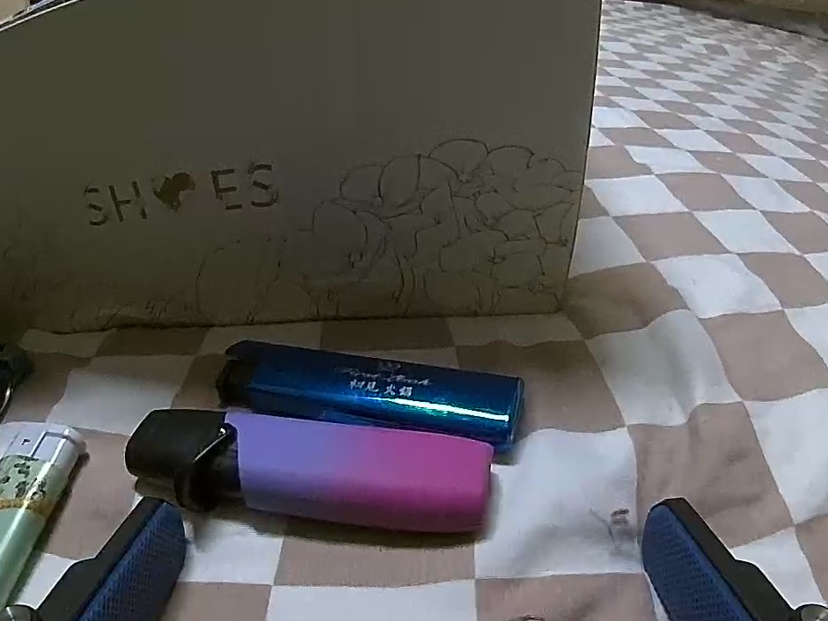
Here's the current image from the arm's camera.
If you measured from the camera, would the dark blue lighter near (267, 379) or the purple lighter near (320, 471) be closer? the purple lighter
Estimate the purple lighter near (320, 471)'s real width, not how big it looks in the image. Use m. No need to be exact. 0.02 m
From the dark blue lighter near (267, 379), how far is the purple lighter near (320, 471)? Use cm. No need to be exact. 4 cm
